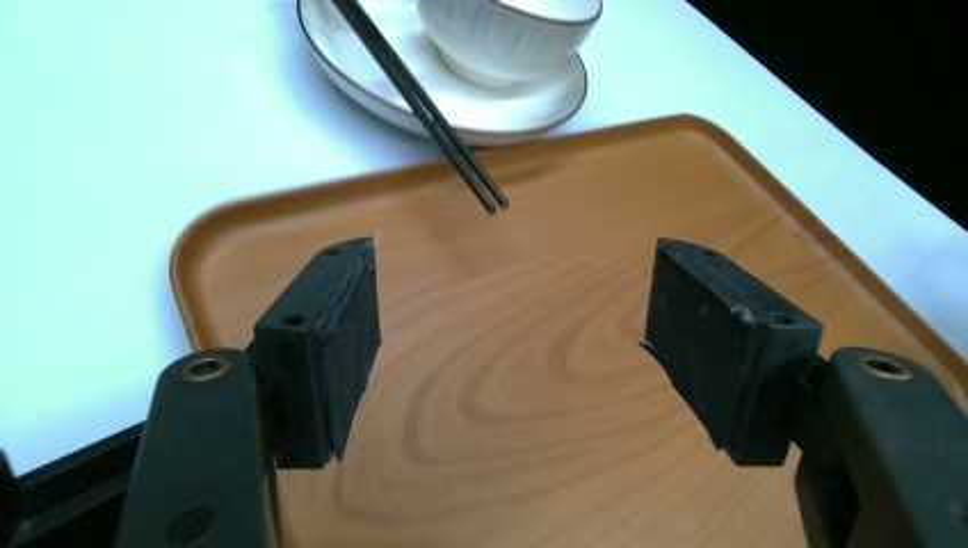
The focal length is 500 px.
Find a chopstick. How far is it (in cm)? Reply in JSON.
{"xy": [476, 176], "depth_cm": 23.3}
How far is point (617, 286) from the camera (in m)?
0.26
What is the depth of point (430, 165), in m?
0.26
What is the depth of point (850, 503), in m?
0.06
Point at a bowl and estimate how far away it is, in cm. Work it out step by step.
Position in the image: (510, 39)
Endpoints: (434, 43), (581, 43)
Span in the image = 581 - 434 = 147 px
True span: about 8.5 cm
Distance from the camera = focal length * true span / span in the image = 500 * 8.5 / 147 = 28.9 cm
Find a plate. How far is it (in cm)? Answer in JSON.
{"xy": [498, 117], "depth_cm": 31.1}
